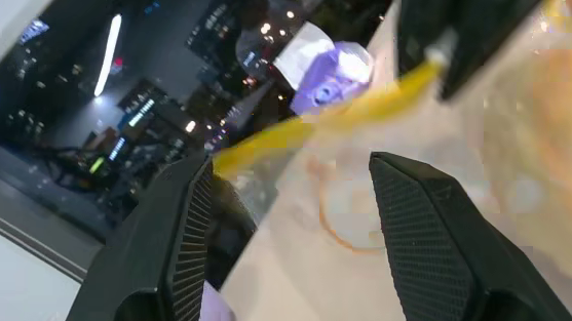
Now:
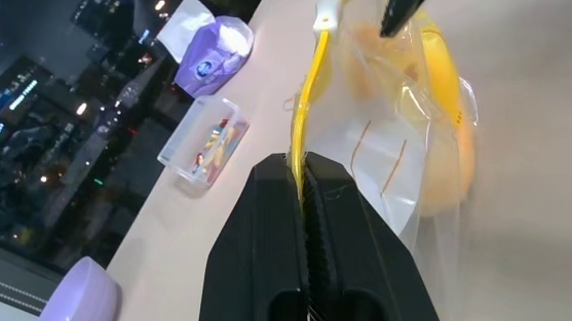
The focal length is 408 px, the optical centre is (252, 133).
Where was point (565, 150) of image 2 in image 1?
out of view
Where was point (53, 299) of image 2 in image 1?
hidden
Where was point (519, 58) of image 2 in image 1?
out of view
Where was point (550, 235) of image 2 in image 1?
out of view
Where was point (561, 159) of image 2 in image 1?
out of view
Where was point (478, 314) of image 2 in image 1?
out of view
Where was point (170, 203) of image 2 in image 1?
[286, 231]
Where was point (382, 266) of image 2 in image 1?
on the gripper
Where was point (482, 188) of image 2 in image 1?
out of view
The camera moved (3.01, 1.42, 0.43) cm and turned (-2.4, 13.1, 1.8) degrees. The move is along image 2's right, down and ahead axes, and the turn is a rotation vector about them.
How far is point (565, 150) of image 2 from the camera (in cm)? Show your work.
Same point in image 1: out of view, so can't triangulate
Depth ≈ 16.6 cm
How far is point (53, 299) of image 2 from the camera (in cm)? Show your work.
Same point in image 1: hidden, so can't triangulate
Depth ≈ 44.0 cm
